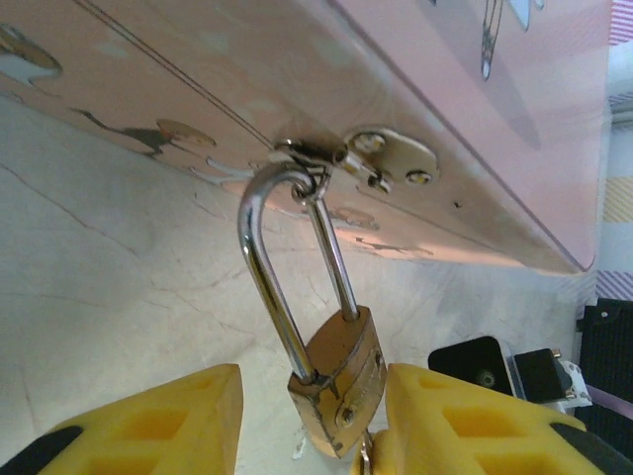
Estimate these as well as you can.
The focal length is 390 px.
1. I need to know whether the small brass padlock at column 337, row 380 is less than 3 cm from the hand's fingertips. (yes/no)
yes
